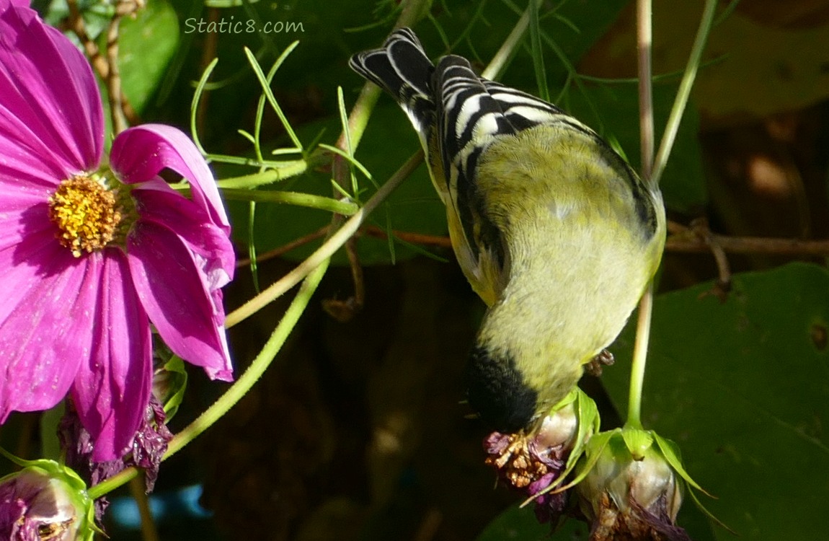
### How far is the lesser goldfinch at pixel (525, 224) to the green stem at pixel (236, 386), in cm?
~10.8 cm

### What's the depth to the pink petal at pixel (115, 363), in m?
~0.335 m

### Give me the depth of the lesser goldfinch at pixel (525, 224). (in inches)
~16.3 in

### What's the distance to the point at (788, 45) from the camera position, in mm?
~533 mm

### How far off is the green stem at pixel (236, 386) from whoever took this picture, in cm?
~33.7 cm

